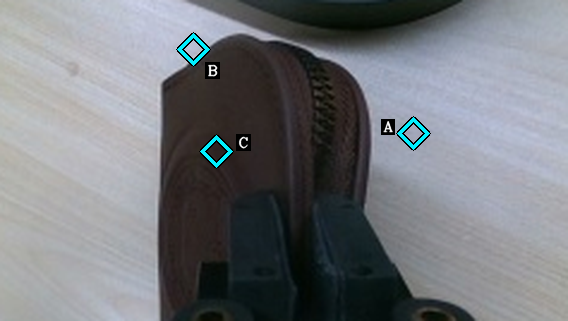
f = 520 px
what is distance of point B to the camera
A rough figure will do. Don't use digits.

twenty-one centimetres

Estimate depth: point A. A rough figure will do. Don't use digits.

nineteen centimetres

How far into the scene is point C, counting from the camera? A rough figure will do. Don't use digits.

fifteen centimetres

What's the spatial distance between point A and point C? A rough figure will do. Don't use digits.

eight centimetres

